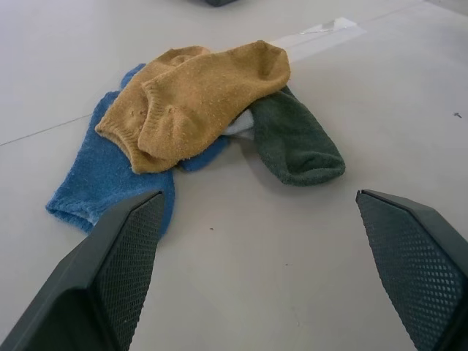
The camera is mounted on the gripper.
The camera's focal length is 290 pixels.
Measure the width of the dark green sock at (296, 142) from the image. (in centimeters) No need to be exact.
9 centimeters
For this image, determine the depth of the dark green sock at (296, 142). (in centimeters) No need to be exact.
23 centimeters
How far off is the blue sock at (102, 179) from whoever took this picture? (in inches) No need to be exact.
8 inches
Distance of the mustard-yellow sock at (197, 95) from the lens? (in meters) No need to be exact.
0.24 meters
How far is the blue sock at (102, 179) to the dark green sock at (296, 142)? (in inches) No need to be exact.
6 inches
